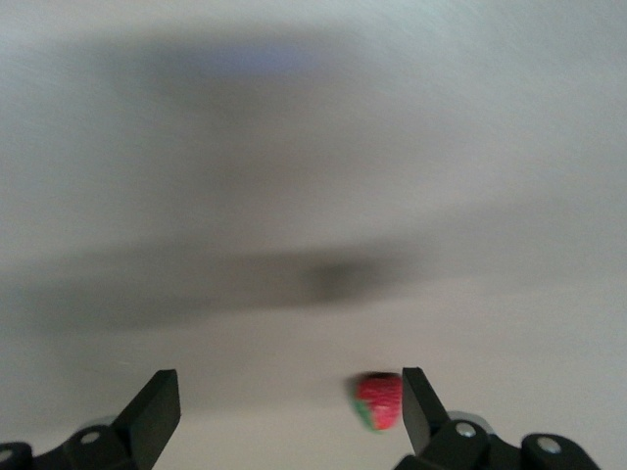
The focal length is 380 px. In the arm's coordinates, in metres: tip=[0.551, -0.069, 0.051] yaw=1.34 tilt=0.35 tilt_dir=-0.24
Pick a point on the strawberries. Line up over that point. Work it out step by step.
Strawberries: at (381, 399)
Spot straight below the gripper: (295, 293)
Gap right in the picture ~ 0.051 m
Gap up in the picture ~ -0.069 m
Picture right, in the arm's axes = (cos(yaw), sin(yaw)) = (cos(1.34), sin(1.34)) = (0.229, 0.973)
Picture up, in the arm's axes = (-sin(yaw), cos(yaw)) = (-0.973, 0.229)
Move = gap right * picture right + gap up * picture up = 0.051 * (0.229, 0.973) + (-0.069) * (-0.973, 0.229) = (0.079, 0.034) m
Goal = tip + move = (0.551, -0.069) + (0.079, 0.034) = (0.630, -0.035) m
Distance to move = sqrt(0.079**2 + 0.034**2) = 0.086 m
Lined up before moving (within 0.02 m)? 0.086 >= 0.02, so no
